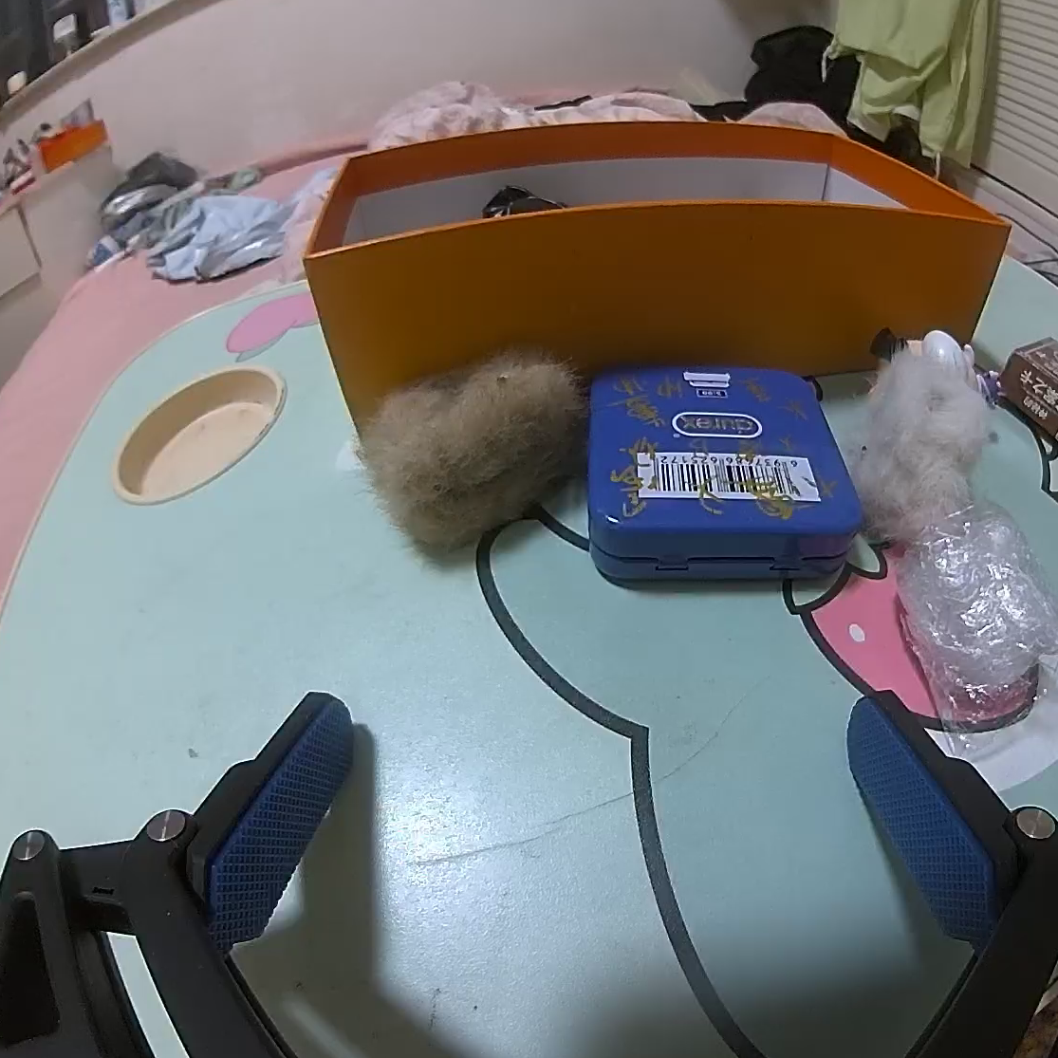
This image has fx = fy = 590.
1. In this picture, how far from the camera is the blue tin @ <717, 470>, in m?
About 0.129 m from the camera.
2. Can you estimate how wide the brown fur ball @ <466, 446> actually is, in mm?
About 58 mm.
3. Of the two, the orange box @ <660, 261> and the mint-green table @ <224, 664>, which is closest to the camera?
That would be the mint-green table.
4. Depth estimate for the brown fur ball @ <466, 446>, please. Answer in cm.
Approximately 12.6 cm.
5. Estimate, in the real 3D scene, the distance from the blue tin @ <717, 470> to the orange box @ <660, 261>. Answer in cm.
Approximately 5.8 cm.
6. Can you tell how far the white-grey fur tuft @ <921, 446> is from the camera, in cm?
Somewhere near 11.9 cm.
